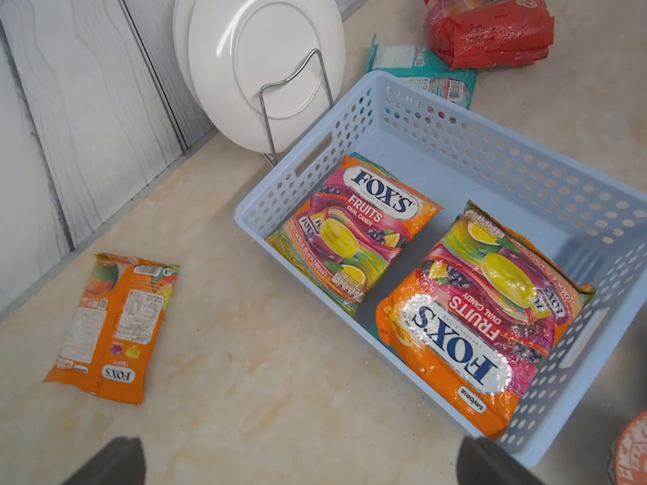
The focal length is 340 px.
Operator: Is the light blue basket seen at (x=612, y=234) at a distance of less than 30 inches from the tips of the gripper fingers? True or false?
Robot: true
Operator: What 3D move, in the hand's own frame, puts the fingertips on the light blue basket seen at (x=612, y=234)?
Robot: 12.4 inches right, 1.9 inches down, 9.5 inches forward
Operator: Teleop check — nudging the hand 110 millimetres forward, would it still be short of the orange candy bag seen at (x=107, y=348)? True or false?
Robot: true
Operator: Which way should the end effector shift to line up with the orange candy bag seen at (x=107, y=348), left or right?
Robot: left
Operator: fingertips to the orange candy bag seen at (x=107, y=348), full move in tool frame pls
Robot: 8.7 inches left, 7.7 inches down, 10.1 inches forward
